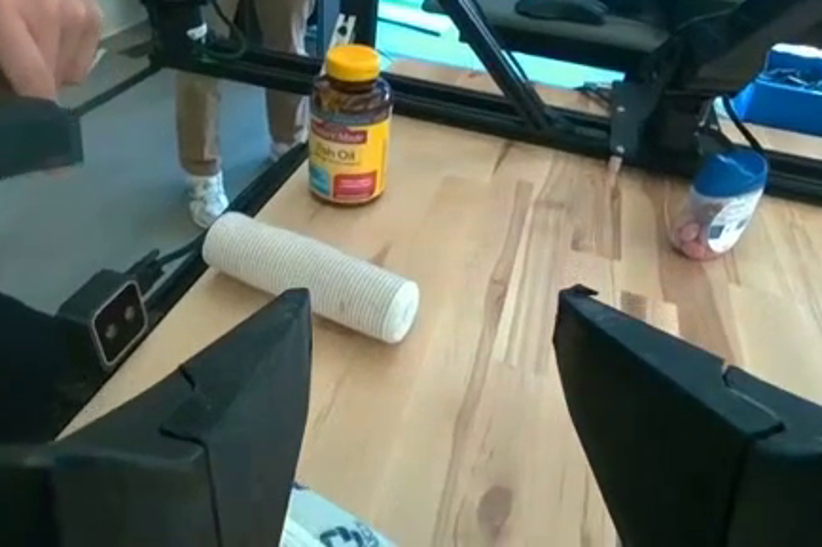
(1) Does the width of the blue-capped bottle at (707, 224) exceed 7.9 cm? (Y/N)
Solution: N
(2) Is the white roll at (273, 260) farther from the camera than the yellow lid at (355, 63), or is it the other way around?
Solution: yellow lid
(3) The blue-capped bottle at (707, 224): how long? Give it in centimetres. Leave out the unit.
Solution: 10.3
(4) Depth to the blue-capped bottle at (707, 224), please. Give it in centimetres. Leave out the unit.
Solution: 51.6
